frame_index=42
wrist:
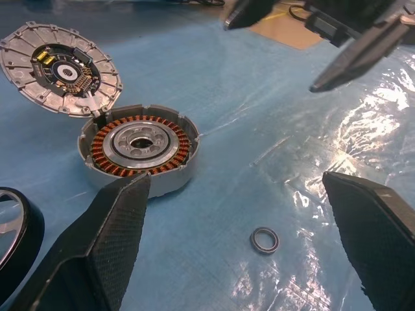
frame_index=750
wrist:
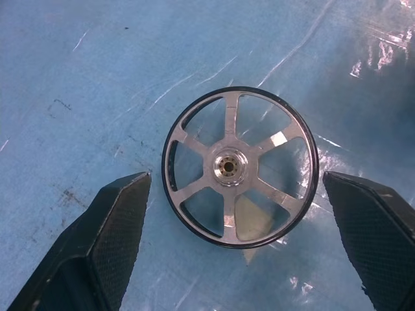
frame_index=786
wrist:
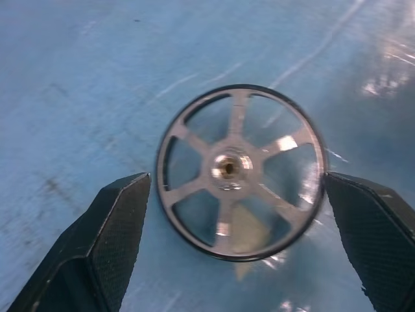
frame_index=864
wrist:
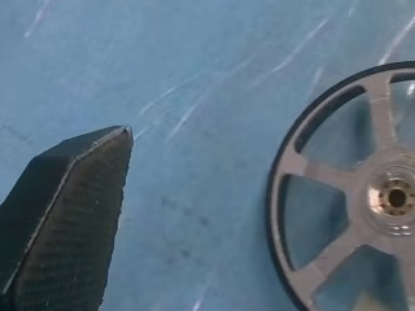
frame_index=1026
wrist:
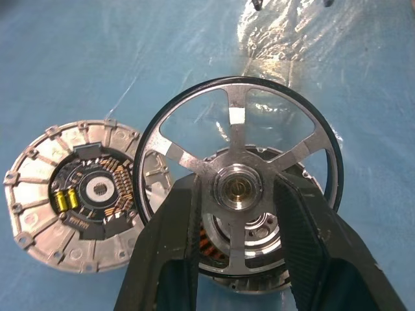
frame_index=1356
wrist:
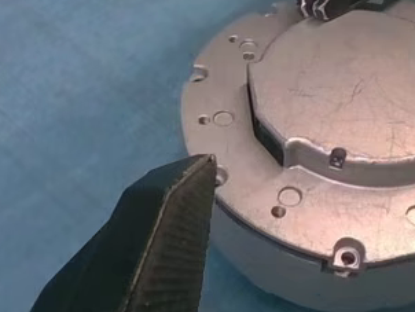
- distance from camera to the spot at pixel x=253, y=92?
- Maybe 12.7 cm.
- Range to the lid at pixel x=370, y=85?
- About 12.4 cm from the camera.
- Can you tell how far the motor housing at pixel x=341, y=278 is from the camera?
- Estimated at 11.0 cm.
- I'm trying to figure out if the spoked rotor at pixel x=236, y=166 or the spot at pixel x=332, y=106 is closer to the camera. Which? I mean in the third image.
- The spoked rotor at pixel x=236, y=166, I think.
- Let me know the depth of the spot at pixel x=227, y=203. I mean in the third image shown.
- 11.8 cm, roughly.
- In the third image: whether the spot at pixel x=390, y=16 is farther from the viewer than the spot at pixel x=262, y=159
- yes
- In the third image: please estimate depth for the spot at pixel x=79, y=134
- 17.1 cm, roughly.
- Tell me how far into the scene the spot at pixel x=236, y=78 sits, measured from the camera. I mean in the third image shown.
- Around 16.7 cm.
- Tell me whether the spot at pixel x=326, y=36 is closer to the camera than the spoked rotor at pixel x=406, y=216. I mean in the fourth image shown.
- no
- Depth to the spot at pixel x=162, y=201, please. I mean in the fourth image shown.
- Close to 19.2 cm.
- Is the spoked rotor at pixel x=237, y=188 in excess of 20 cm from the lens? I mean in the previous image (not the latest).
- no
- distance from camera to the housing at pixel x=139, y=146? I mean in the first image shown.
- The camera is 22.0 cm from the housing at pixel x=139, y=146.
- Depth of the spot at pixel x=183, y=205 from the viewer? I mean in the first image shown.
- Approximately 20.8 cm.
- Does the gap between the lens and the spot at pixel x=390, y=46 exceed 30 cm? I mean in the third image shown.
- no
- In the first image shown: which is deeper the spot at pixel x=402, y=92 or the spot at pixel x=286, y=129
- That's the spot at pixel x=402, y=92.
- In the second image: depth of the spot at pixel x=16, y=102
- That's 19.9 cm.
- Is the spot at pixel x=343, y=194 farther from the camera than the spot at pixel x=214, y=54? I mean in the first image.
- no
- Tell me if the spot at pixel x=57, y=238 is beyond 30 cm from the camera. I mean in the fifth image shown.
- no
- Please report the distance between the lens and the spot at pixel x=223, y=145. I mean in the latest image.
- The depth is 12.7 cm.
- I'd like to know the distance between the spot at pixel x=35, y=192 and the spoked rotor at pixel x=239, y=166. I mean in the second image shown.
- My estimate is 14.8 cm.
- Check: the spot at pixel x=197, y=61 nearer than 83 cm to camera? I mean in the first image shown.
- yes
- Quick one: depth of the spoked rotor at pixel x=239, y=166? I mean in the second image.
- 12.8 cm from the camera.
